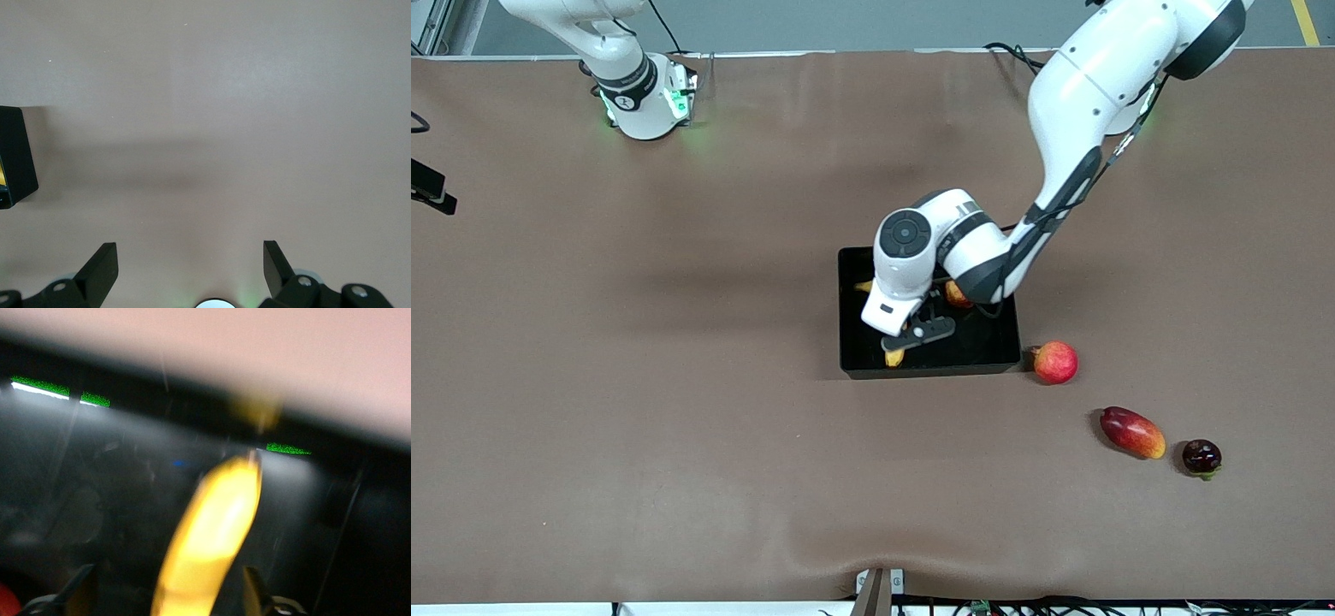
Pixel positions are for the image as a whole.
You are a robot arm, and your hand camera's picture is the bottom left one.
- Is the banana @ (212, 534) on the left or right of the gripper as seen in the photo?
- Right.
